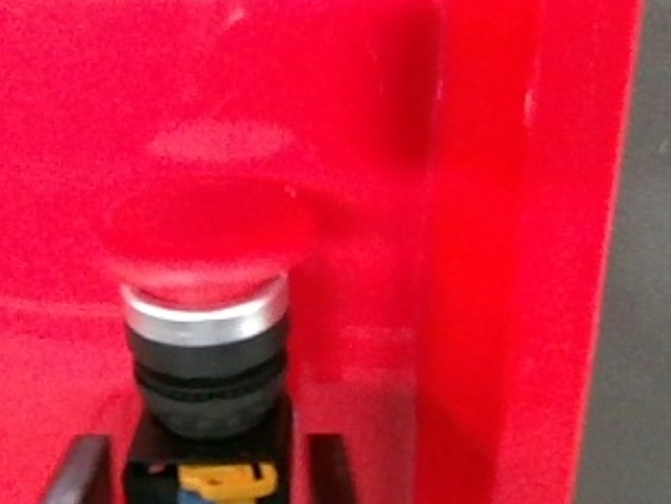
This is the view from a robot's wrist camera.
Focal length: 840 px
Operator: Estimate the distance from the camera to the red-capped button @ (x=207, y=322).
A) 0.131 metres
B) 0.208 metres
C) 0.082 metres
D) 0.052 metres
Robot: A
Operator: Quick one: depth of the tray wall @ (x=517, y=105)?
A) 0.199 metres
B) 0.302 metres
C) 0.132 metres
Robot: C
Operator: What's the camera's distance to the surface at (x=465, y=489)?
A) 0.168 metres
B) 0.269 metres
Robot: A
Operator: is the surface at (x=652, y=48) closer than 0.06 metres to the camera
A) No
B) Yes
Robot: A
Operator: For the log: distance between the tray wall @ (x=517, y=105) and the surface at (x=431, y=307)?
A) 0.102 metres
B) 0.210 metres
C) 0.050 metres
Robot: C
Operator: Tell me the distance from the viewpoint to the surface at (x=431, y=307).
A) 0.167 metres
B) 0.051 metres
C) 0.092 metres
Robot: A
